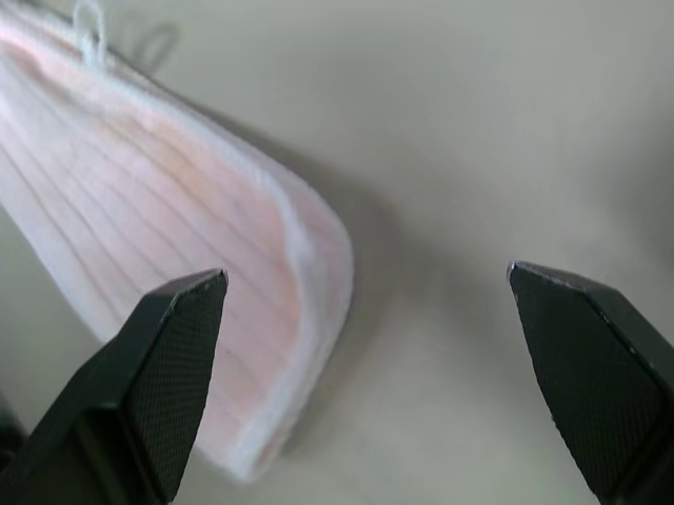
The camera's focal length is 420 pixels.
What's the straight distance from pixel (245, 253) over to pixel (591, 380)? Answer in millimetres. Answer: around 142 mm
Pixel (561, 351): more than 200 mm from the lens or not? Reply YES or NO. Answer: NO
How far does the camera sit from pixel (178, 222)? Answer in millimetres. Answer: around 205 mm
how far away is pixel (561, 351) from pixel (197, 336)
Answer in millimetres. Answer: around 71 mm
How much further away from here is pixel (245, 253) than pixel (197, 336)? Answer in millimetres. Answer: around 103 mm
Determine whether pixel (215, 165) is positioned farther from the camera than pixel (591, 380). Reply YES or NO. Answer: YES
Say the depth of pixel (582, 347). Answer in millimetres. Answer: around 72 mm
